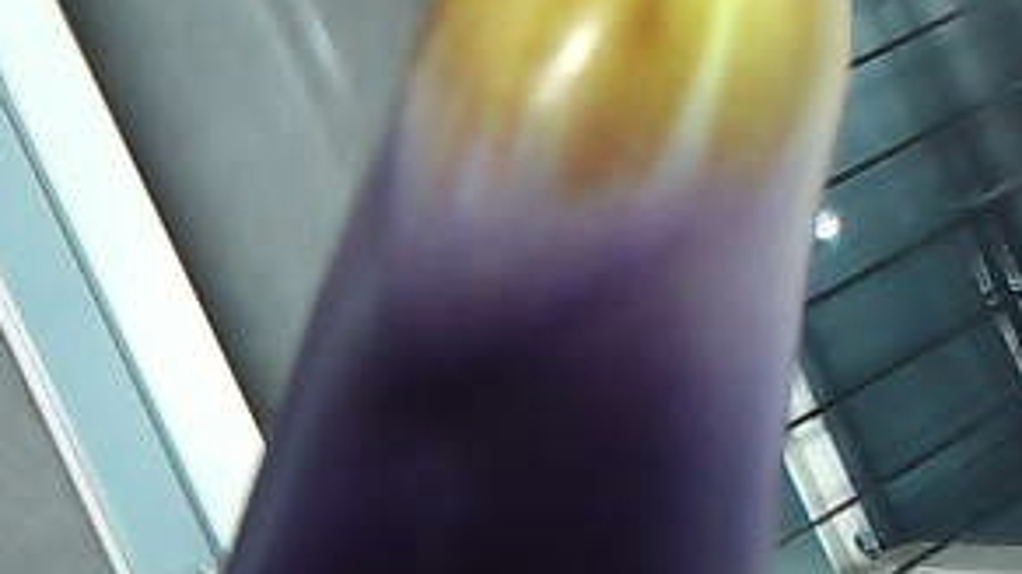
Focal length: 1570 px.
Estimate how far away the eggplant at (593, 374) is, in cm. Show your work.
True size ≈ 3.0 cm
Endpoints: (306, 338), (782, 399)
Size in the image = √((782 - 306)² + (399 - 338)²) = 480 px
Distance from the camera = focal length × true size / size in the image = 1570 × 3.0 / 480 = 9.8 cm
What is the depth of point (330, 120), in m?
0.408
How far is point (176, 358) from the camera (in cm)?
37.9
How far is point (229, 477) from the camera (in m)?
0.382
